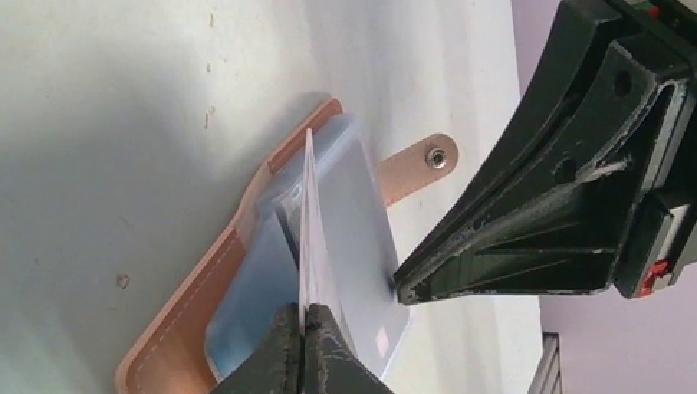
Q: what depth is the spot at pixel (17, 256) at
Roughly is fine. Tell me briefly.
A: It's 124 mm away.
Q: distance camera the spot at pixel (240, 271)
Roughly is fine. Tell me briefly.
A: It's roughly 172 mm from the lens.
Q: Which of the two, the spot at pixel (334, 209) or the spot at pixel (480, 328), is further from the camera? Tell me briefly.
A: The spot at pixel (480, 328) is further.
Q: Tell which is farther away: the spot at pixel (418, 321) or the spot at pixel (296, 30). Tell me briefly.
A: The more distant is the spot at pixel (418, 321).
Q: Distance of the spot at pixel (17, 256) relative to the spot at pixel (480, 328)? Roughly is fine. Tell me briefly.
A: Approximately 362 mm.
